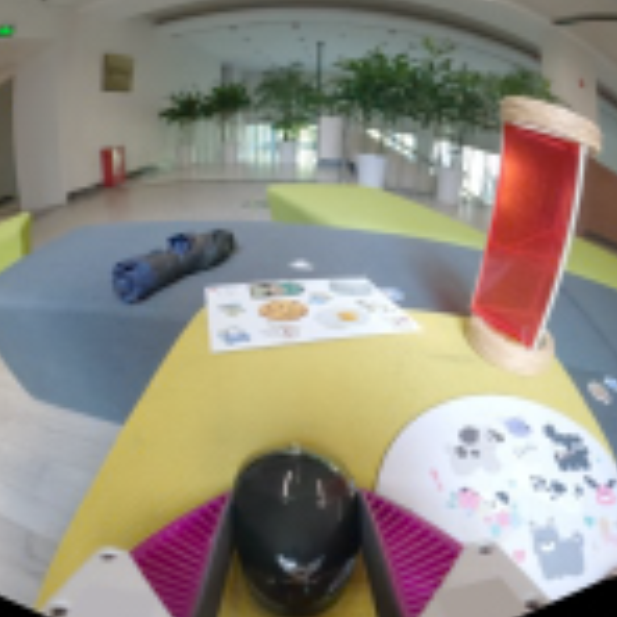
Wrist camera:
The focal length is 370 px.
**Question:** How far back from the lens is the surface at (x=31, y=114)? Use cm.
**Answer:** Looks like 315.9 cm.

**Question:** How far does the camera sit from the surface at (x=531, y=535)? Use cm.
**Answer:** 15.9 cm from the camera.

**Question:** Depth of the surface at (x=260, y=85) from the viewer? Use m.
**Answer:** Looks like 5.297 m.

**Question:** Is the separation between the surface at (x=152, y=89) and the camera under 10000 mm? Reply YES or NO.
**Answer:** YES.

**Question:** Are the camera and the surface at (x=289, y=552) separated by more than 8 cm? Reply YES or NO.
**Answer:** YES.

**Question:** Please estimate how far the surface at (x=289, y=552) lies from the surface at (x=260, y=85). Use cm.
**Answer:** It comes to 653.5 cm.

